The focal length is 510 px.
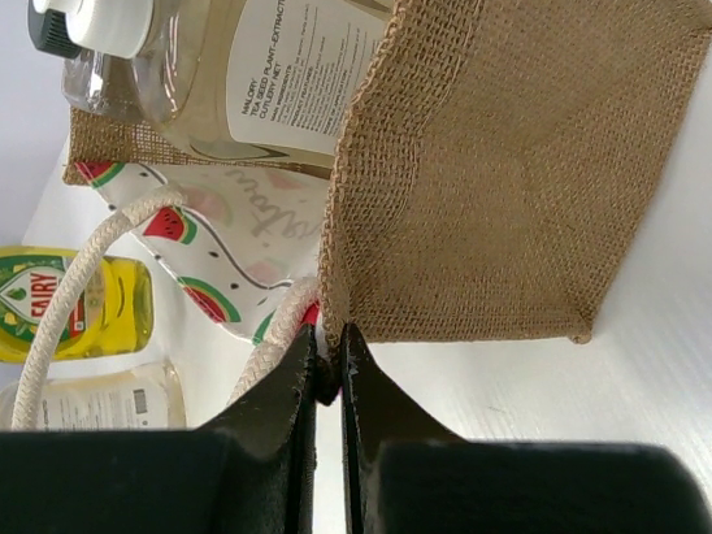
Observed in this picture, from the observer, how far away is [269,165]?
0.786 ft

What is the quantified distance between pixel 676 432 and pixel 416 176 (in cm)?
15.2

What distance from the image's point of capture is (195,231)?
20.8cm

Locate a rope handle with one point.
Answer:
(72, 295)

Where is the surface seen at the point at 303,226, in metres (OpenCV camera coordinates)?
(-0.023, -0.017, 0.218)

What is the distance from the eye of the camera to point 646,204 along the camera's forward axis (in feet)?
0.654

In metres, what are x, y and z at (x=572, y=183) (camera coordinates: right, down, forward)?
(0.080, -0.031, 0.189)

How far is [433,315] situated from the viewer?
0.519ft

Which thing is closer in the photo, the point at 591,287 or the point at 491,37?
the point at 491,37

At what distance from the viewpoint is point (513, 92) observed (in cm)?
14.4

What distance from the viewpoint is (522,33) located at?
0.130 m

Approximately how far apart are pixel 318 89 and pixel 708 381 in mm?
185

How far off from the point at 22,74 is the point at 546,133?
2.234 feet

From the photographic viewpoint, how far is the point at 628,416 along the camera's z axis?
210 mm

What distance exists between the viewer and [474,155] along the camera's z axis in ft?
0.498

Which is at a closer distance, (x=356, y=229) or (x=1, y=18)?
(x=356, y=229)

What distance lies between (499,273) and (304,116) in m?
0.099

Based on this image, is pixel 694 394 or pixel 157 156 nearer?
pixel 694 394
